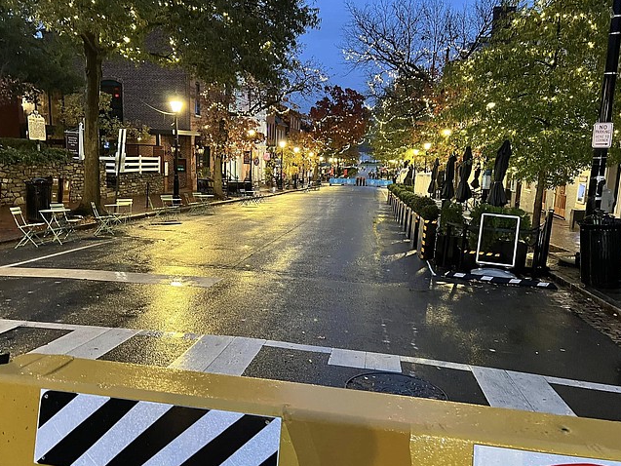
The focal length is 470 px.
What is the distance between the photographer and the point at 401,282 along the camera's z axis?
8813 mm

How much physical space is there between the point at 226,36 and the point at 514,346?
1204 centimetres

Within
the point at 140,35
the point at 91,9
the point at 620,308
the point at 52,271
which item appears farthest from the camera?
the point at 140,35

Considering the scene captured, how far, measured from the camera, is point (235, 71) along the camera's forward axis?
15.1 meters

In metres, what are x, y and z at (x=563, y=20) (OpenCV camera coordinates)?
(5.73, -4.80, 10.75)

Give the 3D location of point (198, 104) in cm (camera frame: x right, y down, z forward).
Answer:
(-823, -941, 3459)

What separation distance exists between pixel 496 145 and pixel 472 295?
549cm

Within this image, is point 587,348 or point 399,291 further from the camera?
point 399,291

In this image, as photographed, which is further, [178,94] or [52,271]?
[178,94]

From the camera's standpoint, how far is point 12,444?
183 cm

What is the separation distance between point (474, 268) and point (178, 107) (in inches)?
624

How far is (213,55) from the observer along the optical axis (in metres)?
13.9

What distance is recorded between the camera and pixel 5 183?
17.6 meters

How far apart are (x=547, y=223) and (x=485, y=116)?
3500mm

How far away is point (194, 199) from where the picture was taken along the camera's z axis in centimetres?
2651

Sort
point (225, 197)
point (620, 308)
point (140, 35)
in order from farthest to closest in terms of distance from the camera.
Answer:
1. point (225, 197)
2. point (140, 35)
3. point (620, 308)

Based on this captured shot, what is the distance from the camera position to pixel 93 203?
615 inches

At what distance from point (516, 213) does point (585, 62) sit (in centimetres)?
406

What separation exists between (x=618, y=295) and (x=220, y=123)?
82.4ft

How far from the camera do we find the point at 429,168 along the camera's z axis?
38.8 meters

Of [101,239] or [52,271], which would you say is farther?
[101,239]

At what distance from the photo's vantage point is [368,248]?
1275 cm

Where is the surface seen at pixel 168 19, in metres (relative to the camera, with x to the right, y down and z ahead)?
(-4.20, -6.31, 13.88)
